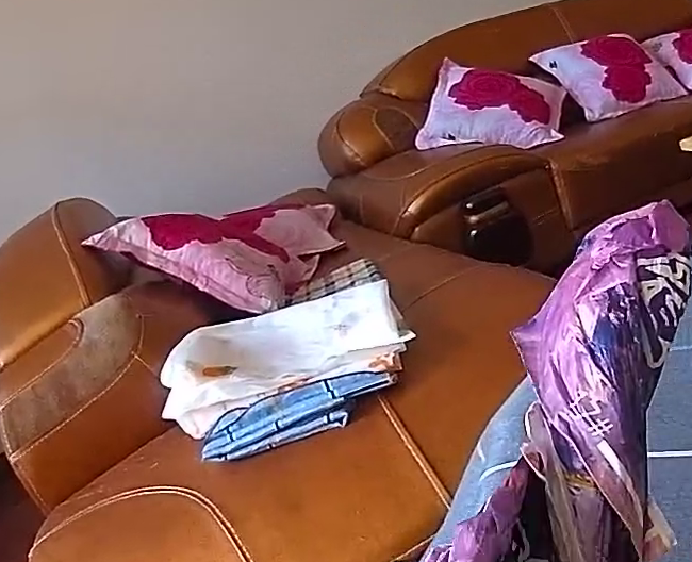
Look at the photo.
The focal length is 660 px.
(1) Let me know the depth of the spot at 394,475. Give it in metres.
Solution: 0.774 metres.
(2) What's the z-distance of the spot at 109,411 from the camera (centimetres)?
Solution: 106.6 centimetres.
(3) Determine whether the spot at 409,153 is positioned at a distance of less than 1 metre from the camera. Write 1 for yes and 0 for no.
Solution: 0
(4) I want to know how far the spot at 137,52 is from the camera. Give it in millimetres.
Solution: 2345 millimetres.
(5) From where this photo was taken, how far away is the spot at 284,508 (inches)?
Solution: 30.7 inches.
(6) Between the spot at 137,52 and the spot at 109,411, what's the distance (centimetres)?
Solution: 173.5 centimetres.
